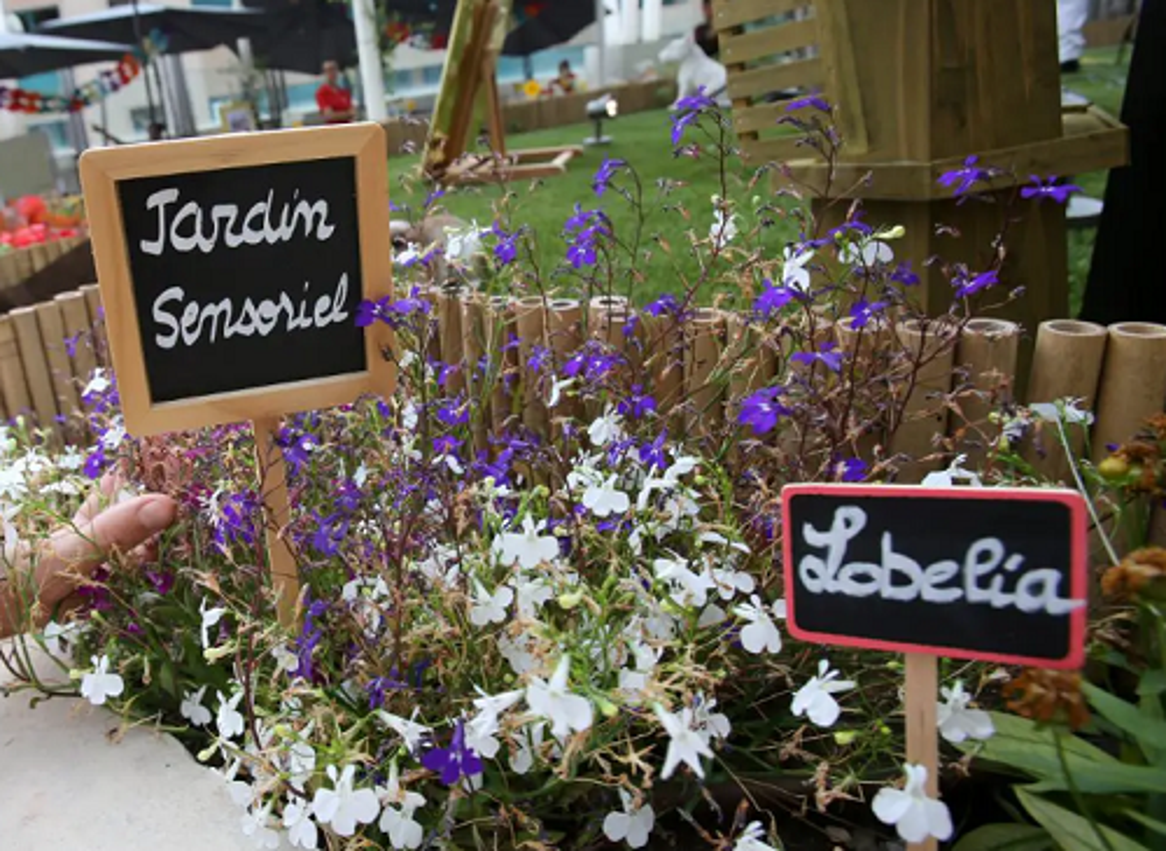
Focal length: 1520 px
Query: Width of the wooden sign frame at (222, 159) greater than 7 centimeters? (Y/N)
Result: Y.
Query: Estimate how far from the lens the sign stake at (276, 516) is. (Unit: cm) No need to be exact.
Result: Its depth is about 57 centimeters.
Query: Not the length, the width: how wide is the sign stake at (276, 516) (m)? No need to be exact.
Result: That'd be about 0.01 meters.
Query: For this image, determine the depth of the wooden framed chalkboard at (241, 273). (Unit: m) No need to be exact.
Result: Somewhere near 0.54 meters.
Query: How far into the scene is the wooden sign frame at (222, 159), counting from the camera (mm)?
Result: Roughly 527 millimeters from the viewpoint.
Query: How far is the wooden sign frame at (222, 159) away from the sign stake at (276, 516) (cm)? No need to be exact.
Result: The distance is about 13 centimeters.
